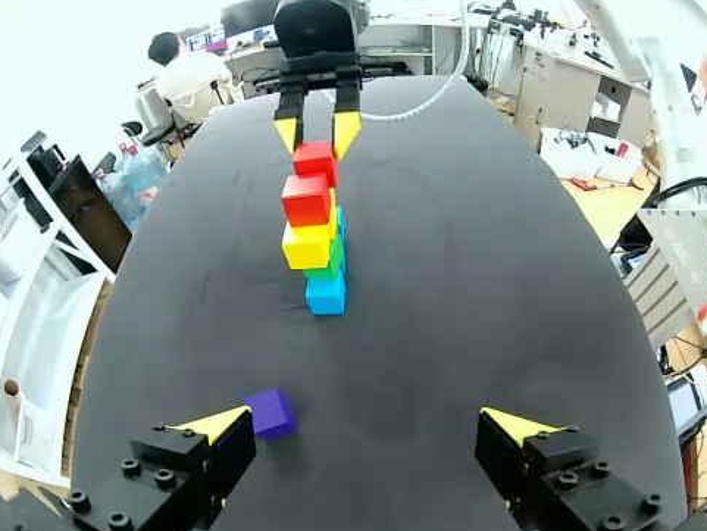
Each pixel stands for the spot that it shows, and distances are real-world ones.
the spot at <519, 368> / the spot at <434, 249> distance: 153 mm
the spot at <434, 265> / the spot at <246, 106> distance: 676 mm
the spot at <310, 469> / the spot at <319, 415> distance: 46 mm
distance from camera to the spot at <357, 328>: 275 mm
depth offset the spot at <519, 368> relative to the spot at <310, 469>: 32 mm
